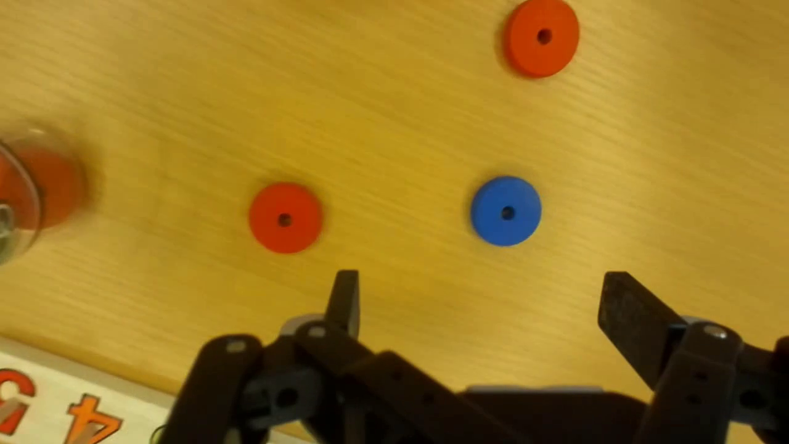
(1) Treating the picture as a map oriented with north at the top, which is further south: the orange circle near [543, 32] or the blue circle near [505, 205]?
Solution: the blue circle
(2) Rotating the picture 90 degrees counterclockwise, which would sit farther right, the orange circle near [543, 32] or the blue circle near [505, 205]?
Solution: the blue circle
